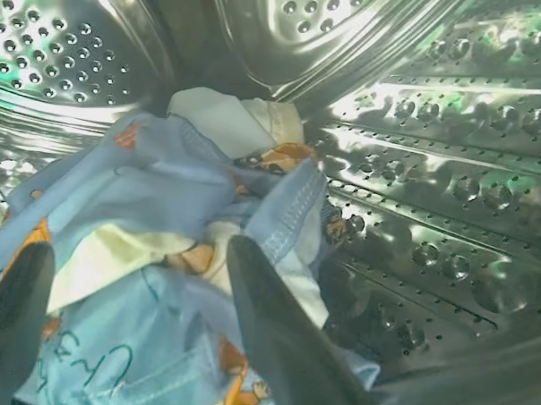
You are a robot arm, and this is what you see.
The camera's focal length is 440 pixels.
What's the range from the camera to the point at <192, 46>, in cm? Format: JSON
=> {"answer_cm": 33}
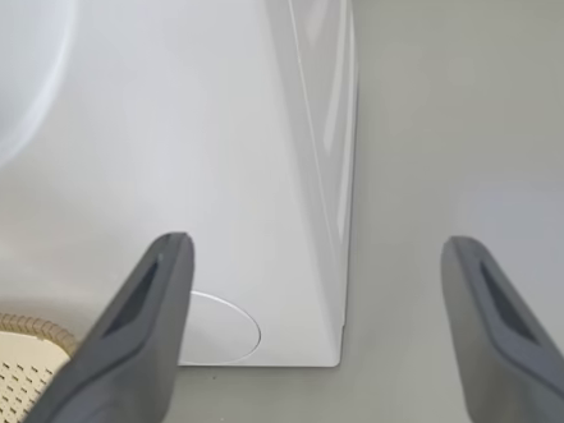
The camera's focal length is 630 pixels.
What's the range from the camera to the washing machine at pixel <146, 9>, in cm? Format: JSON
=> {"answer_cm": 26}
